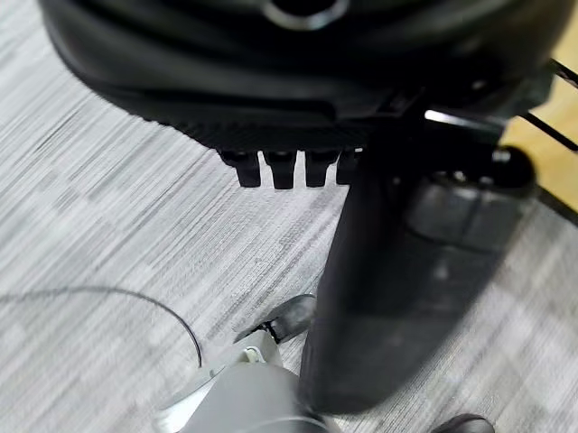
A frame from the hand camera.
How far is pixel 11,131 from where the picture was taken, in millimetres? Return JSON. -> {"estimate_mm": 686}
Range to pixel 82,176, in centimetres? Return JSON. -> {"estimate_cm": 65.8}
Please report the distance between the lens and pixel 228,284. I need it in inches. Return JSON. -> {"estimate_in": 23.5}
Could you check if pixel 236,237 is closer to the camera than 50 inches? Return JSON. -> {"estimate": true}
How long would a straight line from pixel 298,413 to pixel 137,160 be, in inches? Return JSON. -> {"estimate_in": 26.7}
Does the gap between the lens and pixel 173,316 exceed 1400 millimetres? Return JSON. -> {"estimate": false}
